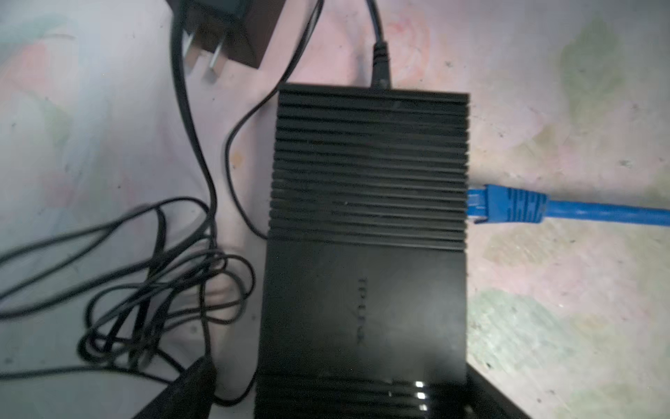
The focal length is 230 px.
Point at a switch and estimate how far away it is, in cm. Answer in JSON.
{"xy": [365, 224], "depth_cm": 7.7}
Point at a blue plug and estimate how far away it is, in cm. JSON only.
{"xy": [503, 203], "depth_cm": 8.8}
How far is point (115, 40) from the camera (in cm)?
11.7
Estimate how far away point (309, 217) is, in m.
0.076
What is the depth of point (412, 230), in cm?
7.6
